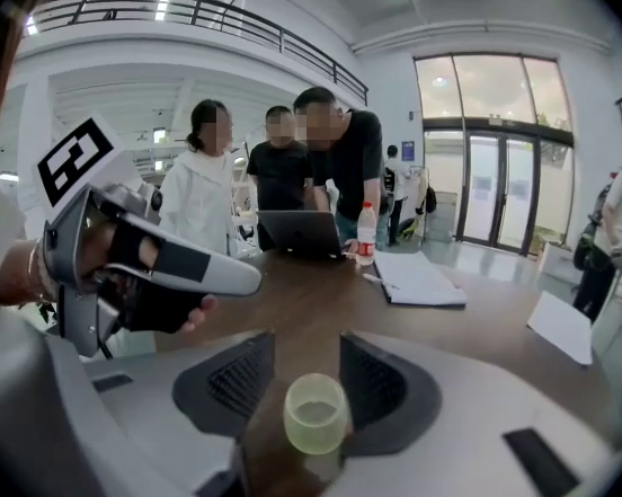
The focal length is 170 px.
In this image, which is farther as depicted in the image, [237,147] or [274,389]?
[237,147]

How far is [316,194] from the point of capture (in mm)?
1023

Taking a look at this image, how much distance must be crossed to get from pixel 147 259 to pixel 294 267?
1.811 feet

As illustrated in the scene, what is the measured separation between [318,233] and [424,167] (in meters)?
3.567

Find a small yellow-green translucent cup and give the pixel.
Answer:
(314, 413)

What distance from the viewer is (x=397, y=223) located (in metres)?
2.895

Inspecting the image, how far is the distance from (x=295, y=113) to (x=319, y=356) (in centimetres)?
82.6

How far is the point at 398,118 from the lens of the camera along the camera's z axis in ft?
9.672

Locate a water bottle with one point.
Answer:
(367, 234)

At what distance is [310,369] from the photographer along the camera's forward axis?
0.250 metres

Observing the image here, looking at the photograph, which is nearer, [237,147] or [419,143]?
[237,147]

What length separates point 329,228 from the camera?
54.4 centimetres

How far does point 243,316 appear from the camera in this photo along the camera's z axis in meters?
0.377

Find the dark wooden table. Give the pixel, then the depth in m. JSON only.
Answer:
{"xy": [314, 292], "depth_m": 0.467}

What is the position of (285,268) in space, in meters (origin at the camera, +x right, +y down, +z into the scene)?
(-0.093, 0.075, 0.615)

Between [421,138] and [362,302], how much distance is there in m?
4.135

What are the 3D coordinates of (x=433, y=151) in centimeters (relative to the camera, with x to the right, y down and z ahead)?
(271.2, -211.4, 298.0)

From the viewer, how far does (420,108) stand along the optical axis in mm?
2644

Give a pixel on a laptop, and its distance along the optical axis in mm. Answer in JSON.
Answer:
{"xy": [302, 234], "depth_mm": 630}

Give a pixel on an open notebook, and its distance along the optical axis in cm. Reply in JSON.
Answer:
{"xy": [418, 277], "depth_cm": 47.9}

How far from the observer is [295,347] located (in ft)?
0.964

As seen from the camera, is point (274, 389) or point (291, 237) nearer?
point (274, 389)
